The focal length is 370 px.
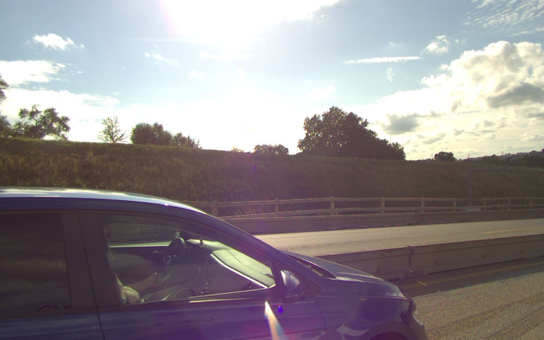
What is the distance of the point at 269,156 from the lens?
204 ft

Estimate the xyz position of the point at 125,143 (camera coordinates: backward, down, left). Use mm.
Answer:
(-49989, -3399, 20137)

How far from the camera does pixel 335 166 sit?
6713 cm

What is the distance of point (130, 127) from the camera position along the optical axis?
65307 millimetres

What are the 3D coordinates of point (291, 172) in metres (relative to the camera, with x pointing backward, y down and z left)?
(-58.83, 0.38, -3.08)

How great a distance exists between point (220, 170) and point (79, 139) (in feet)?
61.8

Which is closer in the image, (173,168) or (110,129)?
(173,168)

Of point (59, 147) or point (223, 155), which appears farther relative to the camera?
point (223, 155)

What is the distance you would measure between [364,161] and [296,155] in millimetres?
17248

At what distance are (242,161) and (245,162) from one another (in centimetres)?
66

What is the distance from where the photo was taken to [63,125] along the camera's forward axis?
5420 cm

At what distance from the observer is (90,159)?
4380 centimetres

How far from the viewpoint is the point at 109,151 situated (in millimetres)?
47017

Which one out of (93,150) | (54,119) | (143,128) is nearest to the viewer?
(93,150)

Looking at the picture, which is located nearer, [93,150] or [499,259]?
[499,259]

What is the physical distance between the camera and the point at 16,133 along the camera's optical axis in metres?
51.0

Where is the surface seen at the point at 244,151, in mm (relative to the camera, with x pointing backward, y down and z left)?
(-59883, -2788, 4518)

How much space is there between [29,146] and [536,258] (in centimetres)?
4833

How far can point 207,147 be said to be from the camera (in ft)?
188

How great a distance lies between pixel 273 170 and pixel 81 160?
27.5m

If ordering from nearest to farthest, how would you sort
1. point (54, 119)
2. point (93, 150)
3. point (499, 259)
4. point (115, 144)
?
point (499, 259) → point (93, 150) → point (115, 144) → point (54, 119)

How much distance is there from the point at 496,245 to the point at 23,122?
6065cm

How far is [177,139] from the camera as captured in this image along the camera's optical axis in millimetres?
66798
